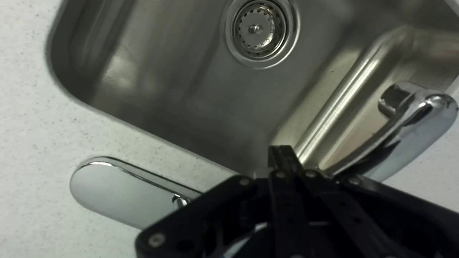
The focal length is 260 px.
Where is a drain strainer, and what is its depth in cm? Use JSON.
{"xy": [262, 22], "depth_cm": 39.8}
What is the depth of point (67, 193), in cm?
25.6
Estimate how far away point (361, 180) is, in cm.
11.9
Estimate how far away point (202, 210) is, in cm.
10.0
